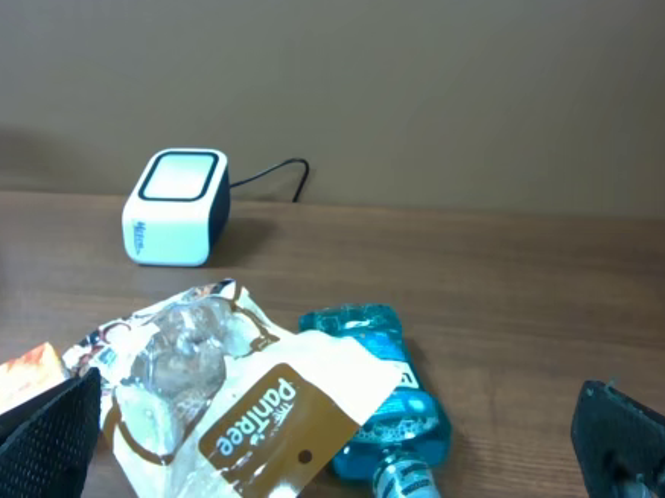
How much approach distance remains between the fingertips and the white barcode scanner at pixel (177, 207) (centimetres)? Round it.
37
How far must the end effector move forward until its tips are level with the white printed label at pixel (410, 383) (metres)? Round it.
0.16
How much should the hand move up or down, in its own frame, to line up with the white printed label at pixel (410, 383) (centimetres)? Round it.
down 15
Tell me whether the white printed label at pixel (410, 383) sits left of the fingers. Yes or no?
no
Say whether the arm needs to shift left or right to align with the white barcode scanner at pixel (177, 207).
left
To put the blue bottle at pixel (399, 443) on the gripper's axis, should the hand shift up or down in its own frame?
down
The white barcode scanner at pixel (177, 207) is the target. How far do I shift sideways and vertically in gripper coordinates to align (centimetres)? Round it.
left 16; down 12
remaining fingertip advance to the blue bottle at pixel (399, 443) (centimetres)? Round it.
12
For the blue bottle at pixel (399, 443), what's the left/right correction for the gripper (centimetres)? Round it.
right 3
